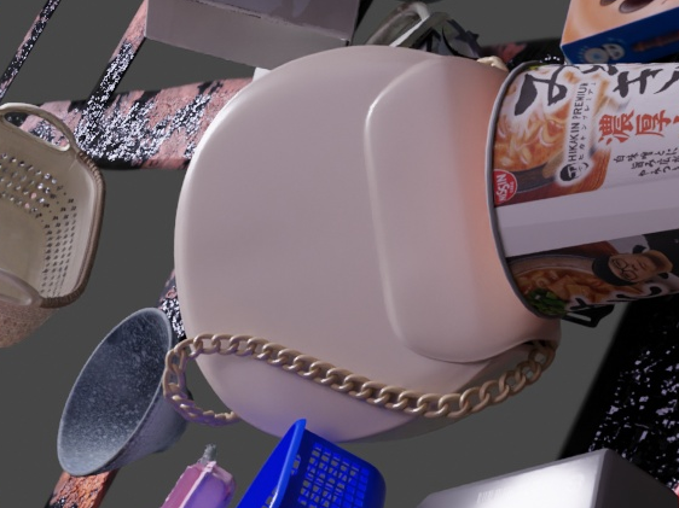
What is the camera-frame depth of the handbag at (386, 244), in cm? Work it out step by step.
Edge pixels: (168, 354), (555, 354)
Real size parallel to the image plane ≈ 21.0 cm
Size in the image = 555 - 168 = 387 px
Focal length ≈ 1110 px
Depth = focal length × real size / size in the image = 1110 × 21.0 / 387 = 60.2 cm
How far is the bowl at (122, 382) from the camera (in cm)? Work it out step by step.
Edge pixels: (122, 320), (121, 467)
Real size parallel to the image plane ≈ 11.1 cm
Size in the image = √((122 - 121)² + (467 - 320)²) = 147 px
Depth = focal length × real size / size in the image = 1110 × 11.1 / 147 = 83.8 cm
